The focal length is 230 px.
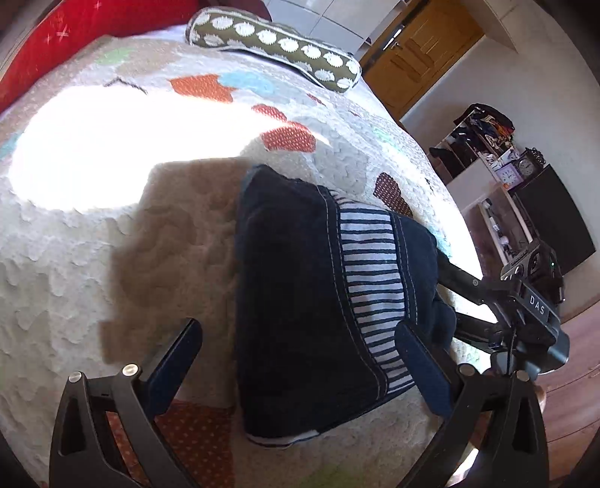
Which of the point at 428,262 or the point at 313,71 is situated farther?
the point at 313,71

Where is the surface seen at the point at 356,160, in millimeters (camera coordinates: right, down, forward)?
(77, -123, 284)

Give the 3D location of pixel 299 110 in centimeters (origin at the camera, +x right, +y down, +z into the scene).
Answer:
(0.2, -19.8, 27.8)

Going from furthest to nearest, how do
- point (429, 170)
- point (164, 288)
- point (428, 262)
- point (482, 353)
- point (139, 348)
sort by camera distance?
point (429, 170)
point (482, 353)
point (428, 262)
point (164, 288)
point (139, 348)

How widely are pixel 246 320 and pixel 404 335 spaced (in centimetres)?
7.7

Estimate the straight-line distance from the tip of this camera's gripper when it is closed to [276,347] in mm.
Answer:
30

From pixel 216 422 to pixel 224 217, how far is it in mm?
129

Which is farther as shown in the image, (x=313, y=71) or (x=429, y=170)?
(x=429, y=170)

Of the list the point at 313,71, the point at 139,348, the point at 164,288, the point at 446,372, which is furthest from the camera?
the point at 313,71

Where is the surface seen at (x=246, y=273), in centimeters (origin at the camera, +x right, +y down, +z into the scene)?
(-2.6, 1.1, 11.7)

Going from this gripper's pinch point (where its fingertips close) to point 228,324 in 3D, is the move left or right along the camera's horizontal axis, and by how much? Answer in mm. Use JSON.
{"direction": "left", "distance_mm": 39}

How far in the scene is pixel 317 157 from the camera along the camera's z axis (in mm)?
242

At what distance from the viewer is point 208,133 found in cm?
18.4

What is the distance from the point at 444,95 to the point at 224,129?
307.3 cm

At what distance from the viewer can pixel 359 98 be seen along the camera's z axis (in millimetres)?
522

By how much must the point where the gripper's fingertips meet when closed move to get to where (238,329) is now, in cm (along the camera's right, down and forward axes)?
(-3.0, 0.4, -2.0)

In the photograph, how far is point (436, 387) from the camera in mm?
62

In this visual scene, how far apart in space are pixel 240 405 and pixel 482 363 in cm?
34.8

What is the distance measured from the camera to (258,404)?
95mm

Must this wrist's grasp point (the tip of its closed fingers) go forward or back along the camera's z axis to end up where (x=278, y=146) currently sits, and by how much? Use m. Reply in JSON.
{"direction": "forward", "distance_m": 0.086}

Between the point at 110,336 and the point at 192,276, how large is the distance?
0.203ft

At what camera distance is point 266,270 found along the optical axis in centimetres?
11.7

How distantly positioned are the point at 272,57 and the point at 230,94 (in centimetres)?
25.5

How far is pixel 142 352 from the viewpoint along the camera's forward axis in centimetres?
9.2

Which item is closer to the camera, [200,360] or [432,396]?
[432,396]

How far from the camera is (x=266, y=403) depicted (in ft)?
0.311

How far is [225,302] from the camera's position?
127mm
